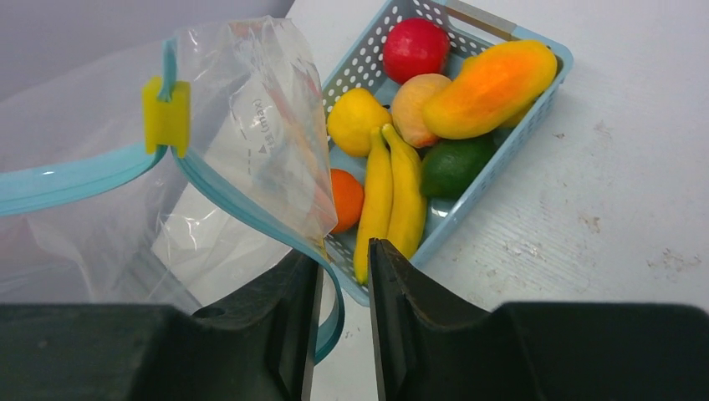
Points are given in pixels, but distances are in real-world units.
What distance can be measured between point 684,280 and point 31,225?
0.73 m

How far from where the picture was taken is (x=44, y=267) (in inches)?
19.34

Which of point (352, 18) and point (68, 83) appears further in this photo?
point (352, 18)

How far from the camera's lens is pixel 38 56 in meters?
0.40

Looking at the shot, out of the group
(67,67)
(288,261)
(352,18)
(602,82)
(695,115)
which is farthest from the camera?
(352,18)

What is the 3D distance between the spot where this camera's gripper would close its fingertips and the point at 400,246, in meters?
0.23

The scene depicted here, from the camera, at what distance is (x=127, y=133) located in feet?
1.63

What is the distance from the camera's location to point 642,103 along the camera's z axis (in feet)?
1.16

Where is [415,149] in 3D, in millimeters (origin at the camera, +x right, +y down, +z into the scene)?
(73, -58, 416)

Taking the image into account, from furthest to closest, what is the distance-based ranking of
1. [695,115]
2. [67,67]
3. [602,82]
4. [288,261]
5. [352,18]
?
[352,18]
[67,67]
[602,82]
[695,115]
[288,261]

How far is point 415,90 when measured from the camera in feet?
1.23

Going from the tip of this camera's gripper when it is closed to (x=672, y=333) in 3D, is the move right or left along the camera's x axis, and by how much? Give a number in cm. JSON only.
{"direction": "right", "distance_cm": 3.1}

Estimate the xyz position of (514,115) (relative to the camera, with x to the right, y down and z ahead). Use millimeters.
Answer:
(155, -80, 343)

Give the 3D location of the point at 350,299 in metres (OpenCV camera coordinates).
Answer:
(-0.001, 0.119, 0.435)

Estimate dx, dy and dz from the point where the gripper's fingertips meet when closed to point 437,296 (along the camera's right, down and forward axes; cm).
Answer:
(2.3, 0.4, -6.5)

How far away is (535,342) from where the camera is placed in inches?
1.23

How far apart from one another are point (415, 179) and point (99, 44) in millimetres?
410

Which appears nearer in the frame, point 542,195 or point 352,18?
point 542,195

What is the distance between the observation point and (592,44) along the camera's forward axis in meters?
0.39

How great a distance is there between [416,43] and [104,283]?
527mm

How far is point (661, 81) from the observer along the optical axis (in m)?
0.35

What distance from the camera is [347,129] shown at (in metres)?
0.41

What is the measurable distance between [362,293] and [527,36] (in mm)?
282

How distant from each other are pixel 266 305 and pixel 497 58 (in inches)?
12.10

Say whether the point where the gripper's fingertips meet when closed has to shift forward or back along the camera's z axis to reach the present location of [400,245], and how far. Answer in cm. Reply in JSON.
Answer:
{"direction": "forward", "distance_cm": 21.7}

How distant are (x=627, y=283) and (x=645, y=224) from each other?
0.06m

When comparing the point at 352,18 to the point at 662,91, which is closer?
the point at 662,91
